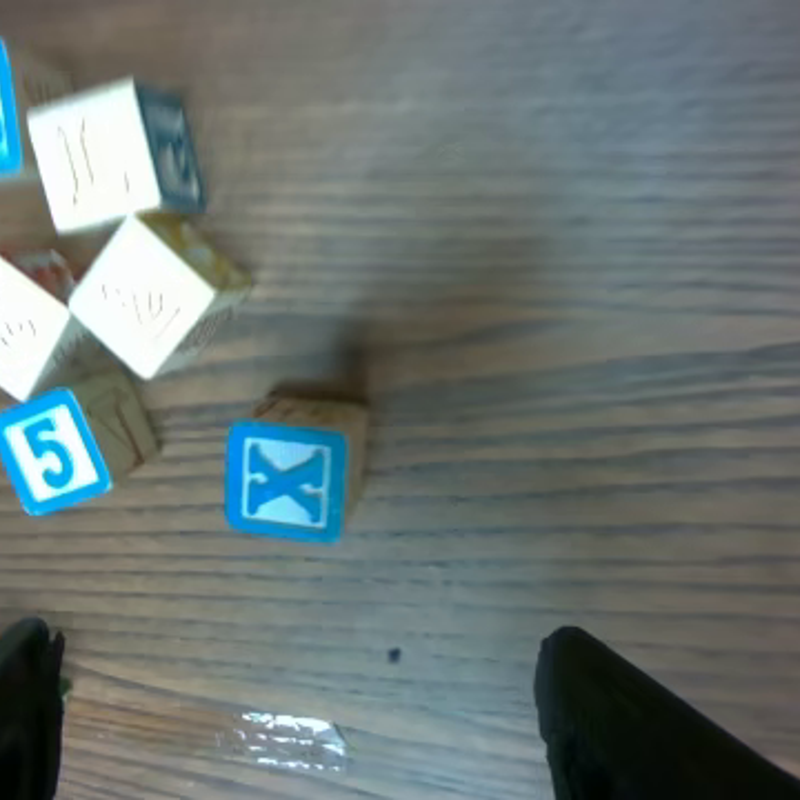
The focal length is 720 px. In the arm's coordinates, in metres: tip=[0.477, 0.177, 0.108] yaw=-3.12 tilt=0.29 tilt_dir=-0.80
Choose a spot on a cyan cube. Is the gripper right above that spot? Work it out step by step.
Cyan cube: pixel (301, 445)
Spot straight below the gripper: (399, 435)
Offset right in the image ≈ -0.021 m
Offset up in the image ≈ 0.005 m
Image right, in the arm's axes = (cos(yaw), sin(yaw)) = (cos(-3.12), sin(-3.12)) = (-1.000, -0.022)
Image up, in the arm's axes = (-sin(yaw), cos(yaw)) = (0.022, -1.000)
Move = offset right × image right + offset up × image up = -0.021 × (-1.000, -0.022) + 0.005 × (0.022, -1.000) = (0.021, -0.005) m
Target = tip + move = (0.477, 0.177) + (0.021, -0.005) = (0.498, 0.172) m
Length of the move = √(0.021² + (-0.005)²) = 0.022 m
Lined up (within 0.02 m)? 0.022 ≥ 0.02, so no
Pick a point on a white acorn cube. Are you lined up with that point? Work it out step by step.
White acorn cube: pixel (112, 141)
Spot straight below the gripper: (399, 435)
Offset right in the image ≈ -0.069 m
Offset up in the image ≈ 0.078 m
Image right, in the arm's axes = (cos(yaw), sin(yaw)) = (cos(-3.12), sin(-3.12)) = (-1.000, -0.022)
Image up, in the arm's axes = (-sin(yaw), cos(yaw)) = (0.022, -1.000)
Move = offset right × image right + offset up × image up = -0.069 × (-1.000, -0.022) + 0.078 × (0.022, -1.000) = (0.071, -0.076) m
Target = tip + move = (0.477, 0.177) + (0.071, -0.076) = (0.548, 0.101) m
Length of the move = √(0.071² + (-0.076)²) = 0.104 m
Lined up (within 0.02 m)? 0.104 ≥ 0.02, so no
